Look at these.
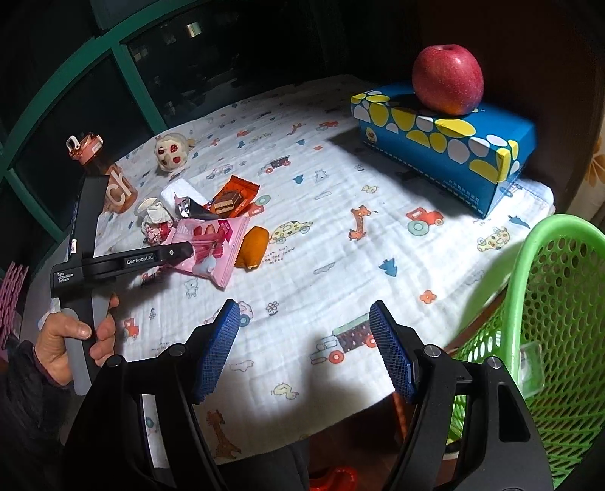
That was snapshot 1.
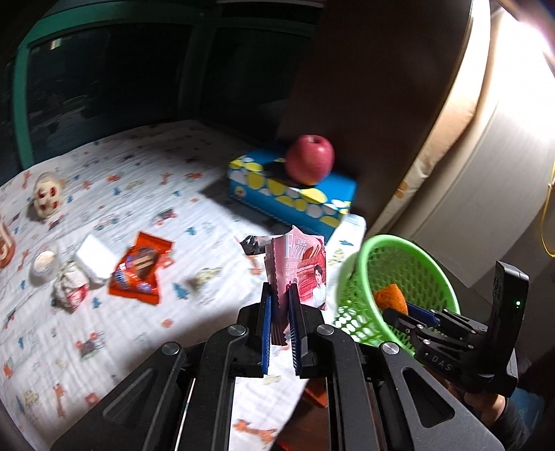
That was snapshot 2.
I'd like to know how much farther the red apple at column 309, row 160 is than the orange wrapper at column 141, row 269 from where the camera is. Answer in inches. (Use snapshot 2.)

With the orange wrapper at column 141, row 269 set to zero depth, the red apple at column 309, row 160 sits at 2.8 in.

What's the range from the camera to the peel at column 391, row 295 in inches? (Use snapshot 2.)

The peel at column 391, row 295 is at a depth of 8.3 in.

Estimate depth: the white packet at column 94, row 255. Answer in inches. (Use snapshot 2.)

The camera sees the white packet at column 94, row 255 at a depth of 8.2 in.

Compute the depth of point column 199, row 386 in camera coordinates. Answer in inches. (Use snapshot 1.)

Point column 199, row 386 appears at a camera distance of 2.4 in.

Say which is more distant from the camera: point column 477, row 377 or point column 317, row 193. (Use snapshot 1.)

Of point column 477, row 377 and point column 317, row 193, the one sitting further away is point column 317, row 193.

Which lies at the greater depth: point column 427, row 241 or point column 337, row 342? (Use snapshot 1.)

Between point column 427, row 241 and point column 337, row 342, the more distant from the lens is point column 427, row 241.

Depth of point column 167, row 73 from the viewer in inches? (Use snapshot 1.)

From the lens, point column 167, row 73 is about 17.6 in away.

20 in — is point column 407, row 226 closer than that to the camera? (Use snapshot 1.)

Yes

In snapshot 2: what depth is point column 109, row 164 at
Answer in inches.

The range from the camera to point column 109, row 164 is 16.2 in.

